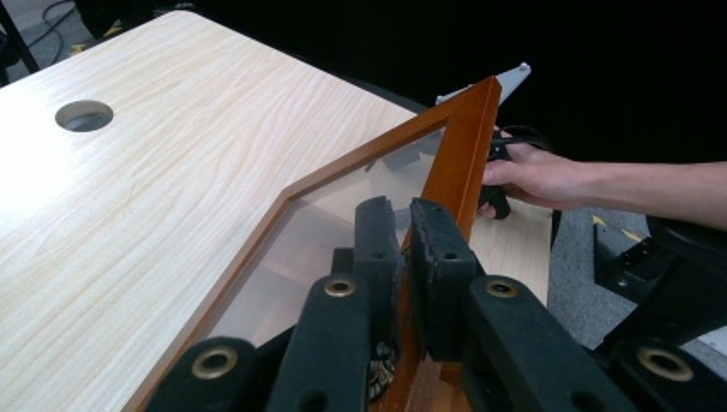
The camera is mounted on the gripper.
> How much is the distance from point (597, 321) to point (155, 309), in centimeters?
136.4 centimeters
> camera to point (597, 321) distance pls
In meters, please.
1.228 meters
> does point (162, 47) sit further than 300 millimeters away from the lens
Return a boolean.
true
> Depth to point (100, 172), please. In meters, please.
0.345 meters
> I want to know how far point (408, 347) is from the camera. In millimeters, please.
91 millimeters
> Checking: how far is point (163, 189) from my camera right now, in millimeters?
350 millimeters
